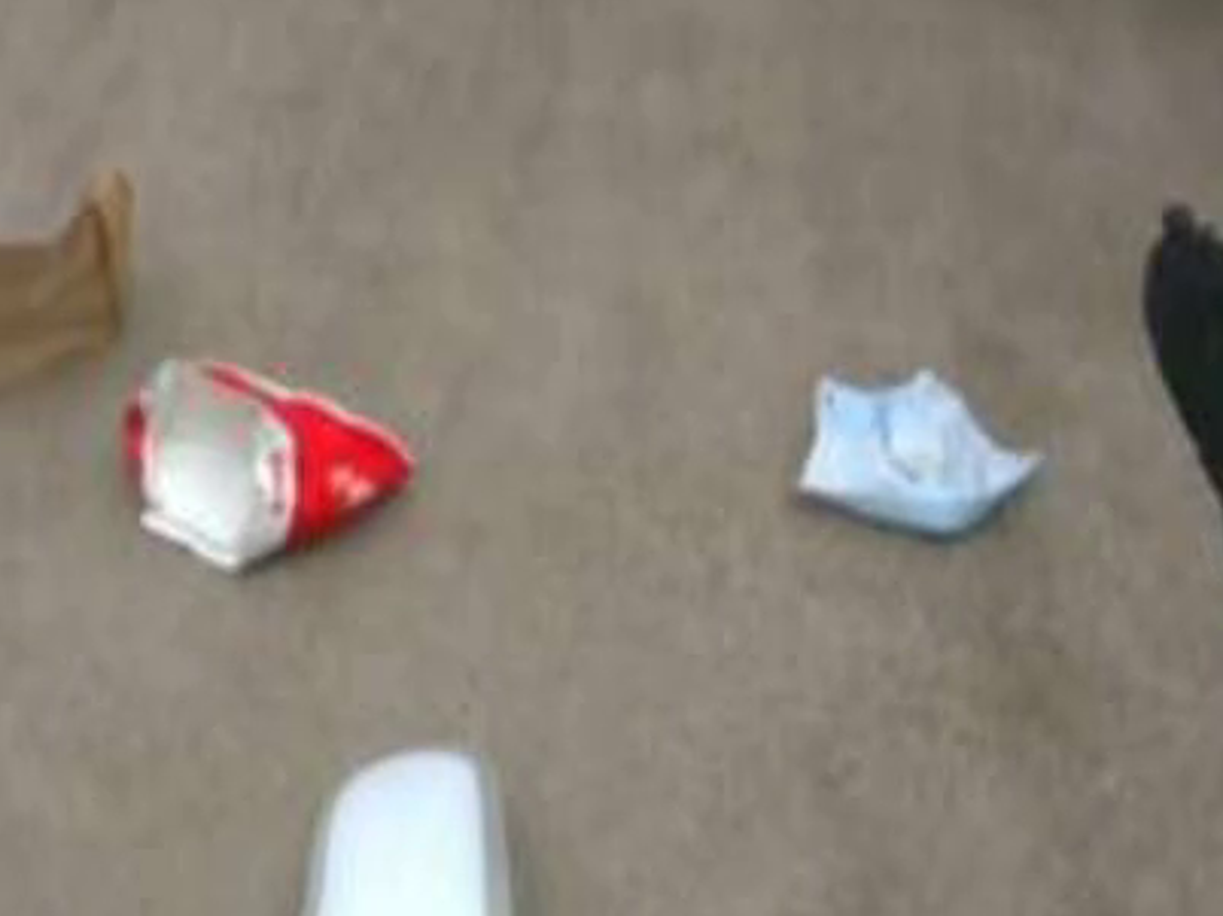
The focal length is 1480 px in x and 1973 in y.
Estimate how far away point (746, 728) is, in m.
0.729
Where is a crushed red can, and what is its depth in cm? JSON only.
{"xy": [254, 467], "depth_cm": 80.7}
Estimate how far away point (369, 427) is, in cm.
85.2
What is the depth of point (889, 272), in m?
1.006
